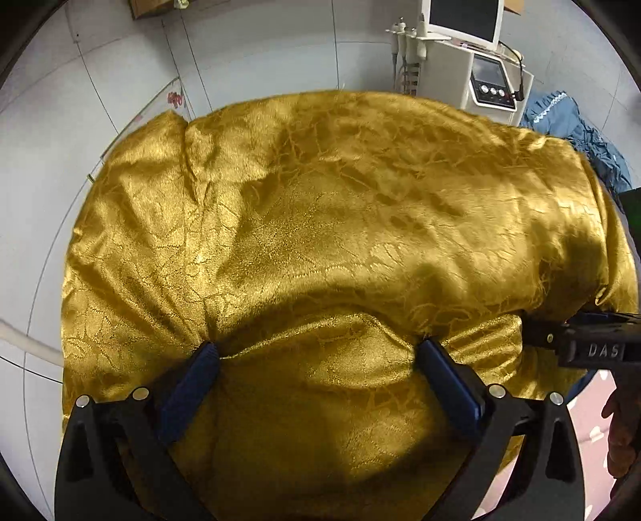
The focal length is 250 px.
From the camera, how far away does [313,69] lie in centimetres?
78.1

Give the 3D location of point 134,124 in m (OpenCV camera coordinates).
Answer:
(-0.507, -0.393, 0.448)

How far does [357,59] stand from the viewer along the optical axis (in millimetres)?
749

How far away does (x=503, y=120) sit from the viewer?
532mm

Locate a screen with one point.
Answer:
[490, 71]

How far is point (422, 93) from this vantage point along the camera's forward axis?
586mm

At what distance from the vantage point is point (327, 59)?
74.5cm

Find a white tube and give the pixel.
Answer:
(28, 341)

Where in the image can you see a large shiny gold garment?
[321,225]

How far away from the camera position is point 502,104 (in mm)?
463

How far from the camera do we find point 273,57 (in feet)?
2.293

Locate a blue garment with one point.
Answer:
[585,132]

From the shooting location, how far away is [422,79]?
545 mm

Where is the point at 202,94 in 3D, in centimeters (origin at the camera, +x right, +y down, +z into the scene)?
(-48.8, -72.5, 76.6)
